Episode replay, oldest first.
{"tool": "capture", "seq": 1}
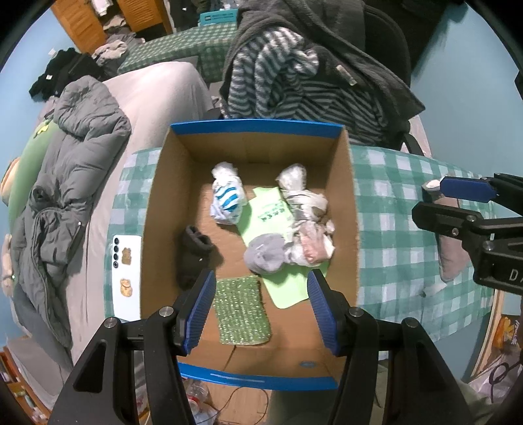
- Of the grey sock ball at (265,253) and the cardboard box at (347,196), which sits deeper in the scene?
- the grey sock ball
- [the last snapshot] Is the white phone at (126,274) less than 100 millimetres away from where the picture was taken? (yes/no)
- no
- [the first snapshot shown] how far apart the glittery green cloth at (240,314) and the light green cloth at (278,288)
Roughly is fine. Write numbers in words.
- sixty-seven millimetres
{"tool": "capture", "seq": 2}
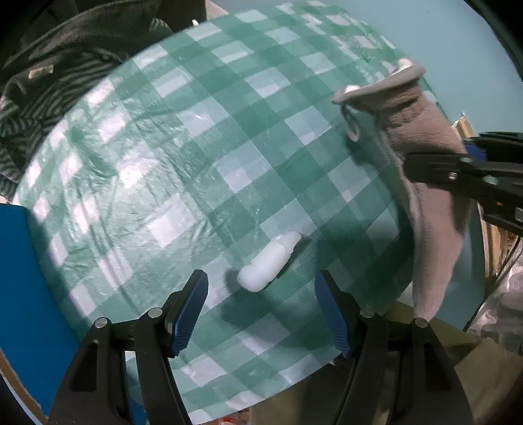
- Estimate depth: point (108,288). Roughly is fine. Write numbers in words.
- one hundred thirty-three millimetres
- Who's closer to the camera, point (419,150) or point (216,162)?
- point (419,150)
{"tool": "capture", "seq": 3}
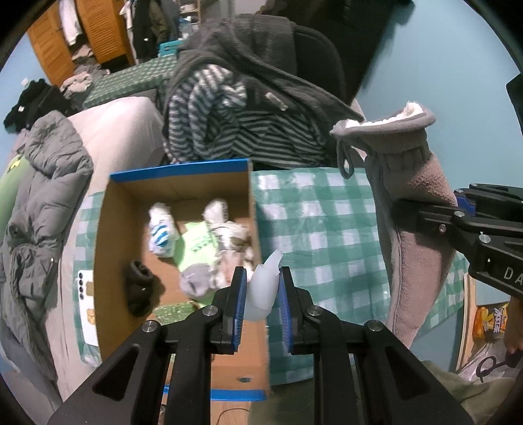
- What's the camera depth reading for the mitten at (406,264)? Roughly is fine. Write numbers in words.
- one hundred one millimetres
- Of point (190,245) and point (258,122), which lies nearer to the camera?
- point (190,245)
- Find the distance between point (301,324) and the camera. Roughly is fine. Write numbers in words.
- seventy-two millimetres
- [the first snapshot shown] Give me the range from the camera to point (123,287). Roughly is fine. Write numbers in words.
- two hundred eighty-six millimetres
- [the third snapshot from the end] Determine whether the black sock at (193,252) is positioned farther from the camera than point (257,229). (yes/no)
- no
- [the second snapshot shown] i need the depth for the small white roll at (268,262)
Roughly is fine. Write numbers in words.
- one hundred thirty-two millimetres
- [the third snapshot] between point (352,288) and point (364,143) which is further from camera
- point (352,288)
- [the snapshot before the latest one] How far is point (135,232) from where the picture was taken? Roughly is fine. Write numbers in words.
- one hundred thirty-nine millimetres
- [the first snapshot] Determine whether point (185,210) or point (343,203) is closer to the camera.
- point (343,203)
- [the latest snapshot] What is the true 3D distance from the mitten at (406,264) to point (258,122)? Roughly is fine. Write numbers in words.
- four hundred ninety-eight millimetres
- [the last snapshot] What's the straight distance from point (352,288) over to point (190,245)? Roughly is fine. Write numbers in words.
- two hundred ninety-four millimetres
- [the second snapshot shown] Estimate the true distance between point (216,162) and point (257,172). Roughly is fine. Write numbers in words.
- thirty-three millimetres
